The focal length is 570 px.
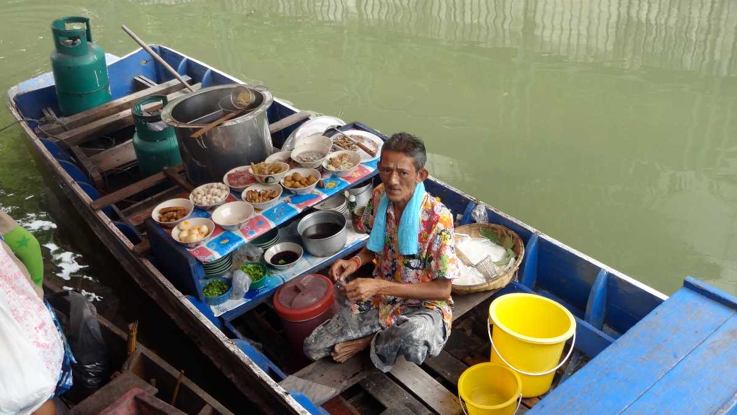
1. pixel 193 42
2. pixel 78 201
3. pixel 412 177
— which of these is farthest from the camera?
pixel 193 42

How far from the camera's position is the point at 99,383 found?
375 cm

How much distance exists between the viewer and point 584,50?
959 centimetres

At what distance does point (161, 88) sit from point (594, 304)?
512 cm

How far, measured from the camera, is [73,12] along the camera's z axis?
13.4m

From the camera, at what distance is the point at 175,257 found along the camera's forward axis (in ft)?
13.0

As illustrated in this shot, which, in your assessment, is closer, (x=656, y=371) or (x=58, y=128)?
(x=656, y=371)

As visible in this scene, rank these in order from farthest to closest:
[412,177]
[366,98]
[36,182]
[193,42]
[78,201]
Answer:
1. [193,42]
2. [366,98]
3. [36,182]
4. [78,201]
5. [412,177]

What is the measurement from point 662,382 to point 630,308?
1.12m

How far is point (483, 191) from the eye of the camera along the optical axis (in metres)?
6.68

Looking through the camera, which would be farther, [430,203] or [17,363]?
[430,203]

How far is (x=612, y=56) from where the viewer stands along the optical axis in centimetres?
931

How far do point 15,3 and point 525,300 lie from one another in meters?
15.3

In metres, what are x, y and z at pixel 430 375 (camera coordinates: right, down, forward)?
(0.40, 1.10, 3.73)

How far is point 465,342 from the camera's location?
3990mm

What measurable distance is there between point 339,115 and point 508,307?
5502mm

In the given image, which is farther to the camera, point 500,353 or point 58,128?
point 58,128

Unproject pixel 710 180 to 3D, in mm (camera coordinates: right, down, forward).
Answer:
(3941, -312, 6570)

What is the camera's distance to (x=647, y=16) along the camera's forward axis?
9.70m

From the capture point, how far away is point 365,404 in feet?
12.1

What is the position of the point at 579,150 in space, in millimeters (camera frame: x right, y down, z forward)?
(2637, -706, 7121)

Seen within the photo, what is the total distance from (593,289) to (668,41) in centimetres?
727

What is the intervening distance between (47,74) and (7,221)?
5631 mm
